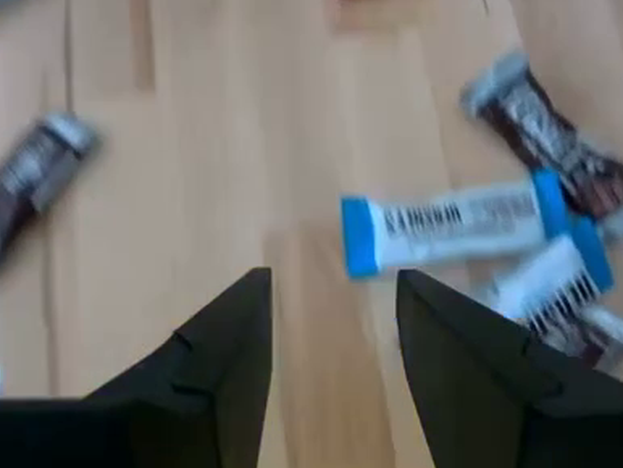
For this frame, decide whether the end effector is aligned with the blue-and-white bar at pixel (454,225) to within 3 cm. Write 1 for yes and 0 for no. Answer: 0
What is the depth gap between the gripper fingertips and the blue-and-white bar at pixel (454,225), along the approach direction only? Roughly is fine. Tell me briefly. Answer: 10 cm in the pointing direction.
